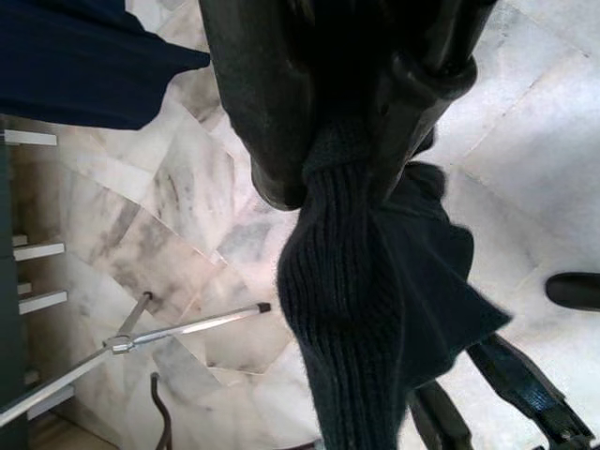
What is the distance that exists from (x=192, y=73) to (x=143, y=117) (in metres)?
0.183

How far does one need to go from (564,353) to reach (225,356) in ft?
2.709

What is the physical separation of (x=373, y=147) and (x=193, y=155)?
1.053 meters

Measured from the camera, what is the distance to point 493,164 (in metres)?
0.739

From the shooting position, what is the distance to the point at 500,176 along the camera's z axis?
0.736 m

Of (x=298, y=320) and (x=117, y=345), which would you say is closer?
(x=298, y=320)

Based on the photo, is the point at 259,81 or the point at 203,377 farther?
the point at 203,377

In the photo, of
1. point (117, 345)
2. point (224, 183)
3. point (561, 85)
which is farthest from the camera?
point (224, 183)

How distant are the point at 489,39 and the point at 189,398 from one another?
4.037 feet

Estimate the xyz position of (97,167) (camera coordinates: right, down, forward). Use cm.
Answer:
(-66.6, -21.1, 123.6)

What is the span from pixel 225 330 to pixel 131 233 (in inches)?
17.43

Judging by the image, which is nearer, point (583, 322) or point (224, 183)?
point (583, 322)

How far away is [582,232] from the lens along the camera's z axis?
686 mm

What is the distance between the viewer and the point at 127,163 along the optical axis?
117.2 cm

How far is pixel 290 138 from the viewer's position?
63mm

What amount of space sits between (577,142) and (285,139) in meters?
0.808

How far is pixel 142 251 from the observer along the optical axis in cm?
118.9

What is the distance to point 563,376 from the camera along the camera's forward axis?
0.721m

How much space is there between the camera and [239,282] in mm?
1036

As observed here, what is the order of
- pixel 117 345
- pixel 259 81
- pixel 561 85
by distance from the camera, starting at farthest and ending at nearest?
pixel 117 345, pixel 561 85, pixel 259 81

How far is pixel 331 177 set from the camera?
0.061m

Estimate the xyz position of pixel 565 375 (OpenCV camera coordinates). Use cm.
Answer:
(51.6, 27.9, 72.0)

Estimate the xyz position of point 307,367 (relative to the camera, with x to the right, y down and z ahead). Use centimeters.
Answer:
(0.2, 2.3, 6.3)
